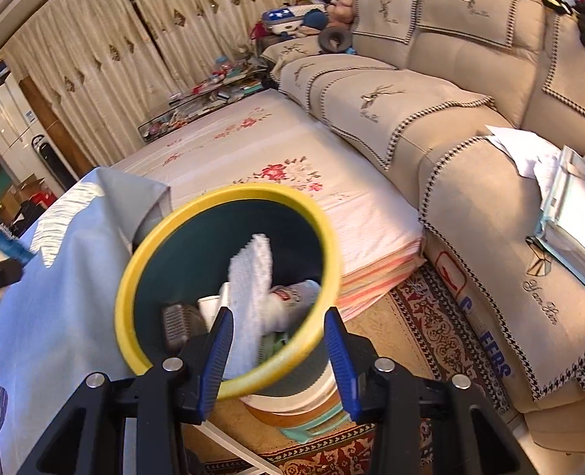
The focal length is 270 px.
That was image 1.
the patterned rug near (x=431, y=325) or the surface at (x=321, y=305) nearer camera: the surface at (x=321, y=305)
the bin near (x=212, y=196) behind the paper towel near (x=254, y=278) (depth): 5.7cm
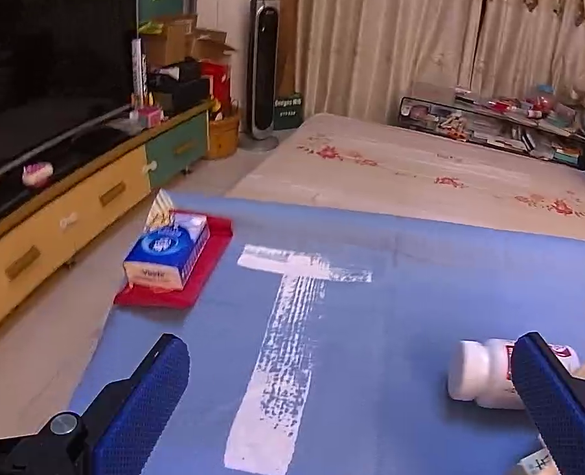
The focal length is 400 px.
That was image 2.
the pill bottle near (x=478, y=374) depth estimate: 21.6cm
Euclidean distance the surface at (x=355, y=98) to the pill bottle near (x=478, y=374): 266.5cm
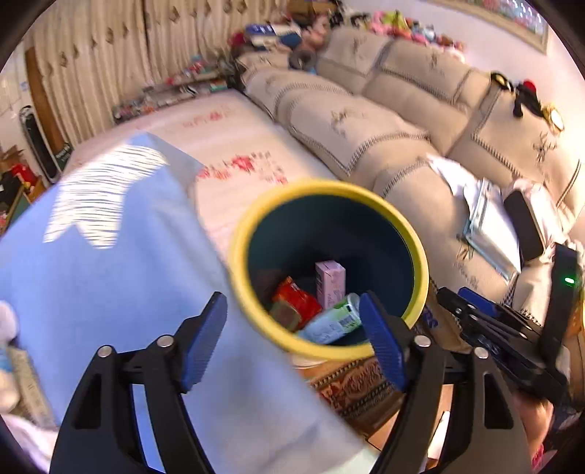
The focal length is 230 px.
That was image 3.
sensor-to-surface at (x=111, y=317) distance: 13.3cm
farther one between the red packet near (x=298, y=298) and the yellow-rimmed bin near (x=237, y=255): the red packet
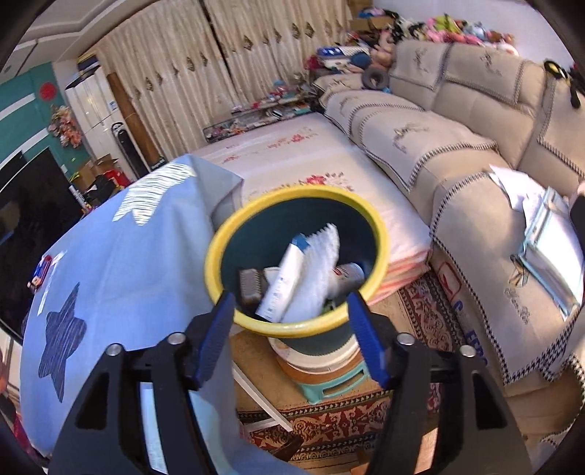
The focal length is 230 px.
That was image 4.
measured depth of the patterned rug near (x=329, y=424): 57.6cm
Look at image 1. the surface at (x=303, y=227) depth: 26.8cm
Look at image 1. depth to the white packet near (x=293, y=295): 28.9cm
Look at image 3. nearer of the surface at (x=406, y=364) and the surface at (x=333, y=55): the surface at (x=406, y=364)
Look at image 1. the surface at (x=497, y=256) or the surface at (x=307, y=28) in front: the surface at (x=497, y=256)
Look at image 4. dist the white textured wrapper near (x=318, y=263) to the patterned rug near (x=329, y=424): 68.7cm
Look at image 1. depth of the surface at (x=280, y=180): 111.2cm
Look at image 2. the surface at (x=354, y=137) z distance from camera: 215.1cm
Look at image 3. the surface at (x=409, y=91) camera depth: 97.4cm
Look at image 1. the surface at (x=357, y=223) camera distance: 84.5cm
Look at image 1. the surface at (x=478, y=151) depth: 53.1cm
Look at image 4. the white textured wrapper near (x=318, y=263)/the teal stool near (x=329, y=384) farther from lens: the teal stool
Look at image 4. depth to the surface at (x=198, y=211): 32.9cm
